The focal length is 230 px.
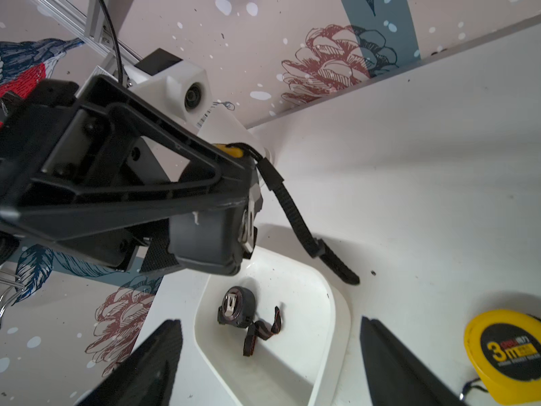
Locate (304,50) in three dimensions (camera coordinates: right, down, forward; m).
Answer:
(0.070, -0.296, 0.470)

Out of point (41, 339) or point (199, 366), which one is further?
point (41, 339)

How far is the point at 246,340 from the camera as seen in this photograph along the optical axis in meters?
0.345

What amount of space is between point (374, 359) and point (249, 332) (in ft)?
0.999

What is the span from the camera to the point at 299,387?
0.286 m

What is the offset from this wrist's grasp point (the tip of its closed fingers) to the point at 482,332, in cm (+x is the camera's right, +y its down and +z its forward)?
(17.3, 4.8, 9.2)

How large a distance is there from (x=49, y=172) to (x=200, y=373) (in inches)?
17.57

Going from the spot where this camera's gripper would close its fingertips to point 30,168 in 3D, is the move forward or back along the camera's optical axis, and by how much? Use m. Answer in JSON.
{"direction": "back", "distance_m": 0.018}

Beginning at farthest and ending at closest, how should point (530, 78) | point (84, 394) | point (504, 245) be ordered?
point (84, 394)
point (530, 78)
point (504, 245)

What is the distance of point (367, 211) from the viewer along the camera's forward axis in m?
0.325

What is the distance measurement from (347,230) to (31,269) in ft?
2.296

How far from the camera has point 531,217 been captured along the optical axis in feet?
0.703

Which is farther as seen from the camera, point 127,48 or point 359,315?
point 127,48

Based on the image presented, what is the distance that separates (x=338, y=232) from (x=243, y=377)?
23.0 centimetres

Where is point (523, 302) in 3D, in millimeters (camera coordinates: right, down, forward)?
(217, 79, 198)

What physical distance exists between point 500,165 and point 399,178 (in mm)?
97

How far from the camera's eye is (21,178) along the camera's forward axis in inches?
3.02

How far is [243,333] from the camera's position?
0.376m

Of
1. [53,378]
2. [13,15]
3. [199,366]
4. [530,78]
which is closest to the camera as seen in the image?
[530,78]

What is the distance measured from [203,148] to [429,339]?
26.9 centimetres

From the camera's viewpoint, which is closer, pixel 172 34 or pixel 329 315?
pixel 329 315

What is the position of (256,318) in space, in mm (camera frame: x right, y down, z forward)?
(-23, 176, 373)

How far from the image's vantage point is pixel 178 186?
3.77 inches

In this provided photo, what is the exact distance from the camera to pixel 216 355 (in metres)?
0.345

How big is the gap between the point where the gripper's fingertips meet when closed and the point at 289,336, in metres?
0.261

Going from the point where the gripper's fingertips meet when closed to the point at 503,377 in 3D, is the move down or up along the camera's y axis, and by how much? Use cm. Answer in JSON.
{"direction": "down", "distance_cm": 7.2}

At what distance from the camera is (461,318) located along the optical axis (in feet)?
0.716
